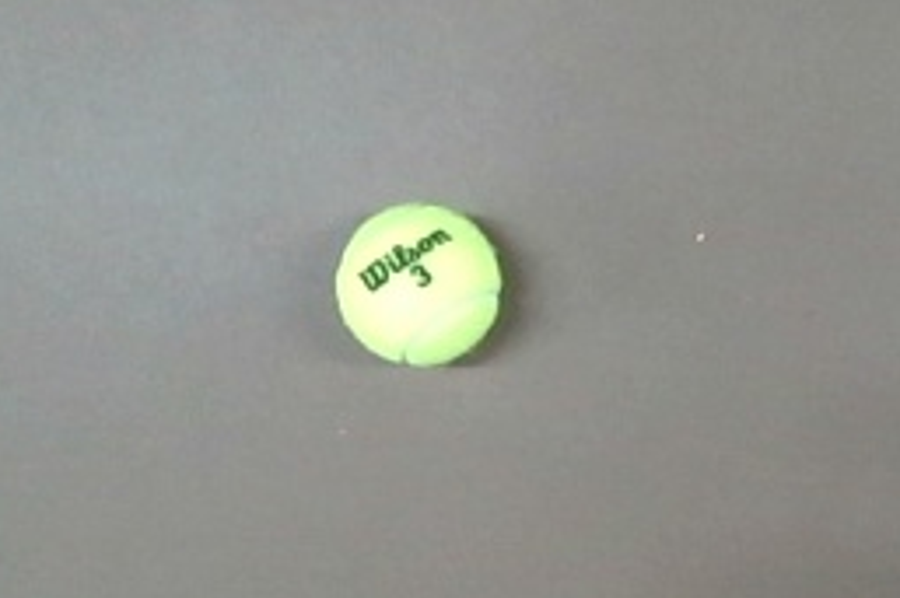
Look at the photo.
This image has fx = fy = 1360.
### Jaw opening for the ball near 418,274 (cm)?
6.7 cm.

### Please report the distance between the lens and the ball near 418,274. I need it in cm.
55.1 cm.

